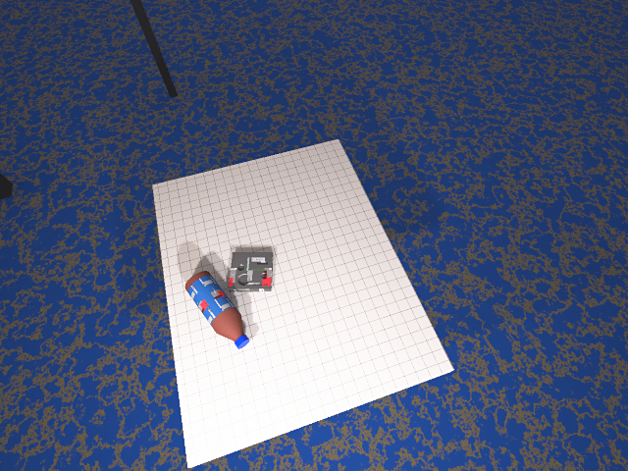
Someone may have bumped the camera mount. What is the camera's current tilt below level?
59°.
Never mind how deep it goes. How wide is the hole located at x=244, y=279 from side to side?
3 cm.
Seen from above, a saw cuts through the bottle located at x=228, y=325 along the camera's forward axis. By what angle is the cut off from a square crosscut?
50°.
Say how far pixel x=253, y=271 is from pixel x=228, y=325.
15 cm.
